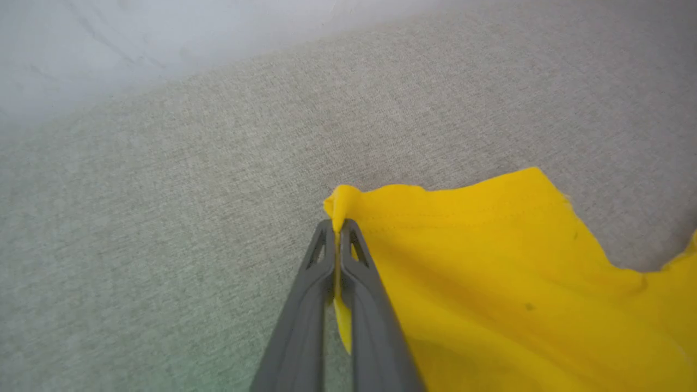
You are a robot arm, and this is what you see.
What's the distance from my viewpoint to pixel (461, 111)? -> 15.3 centimetres
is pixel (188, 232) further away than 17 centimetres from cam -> no
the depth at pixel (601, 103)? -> 15.9 centimetres
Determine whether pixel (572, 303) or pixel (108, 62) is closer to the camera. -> pixel (572, 303)
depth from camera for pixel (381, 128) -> 14.7 centimetres
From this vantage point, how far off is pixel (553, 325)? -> 10.0 centimetres
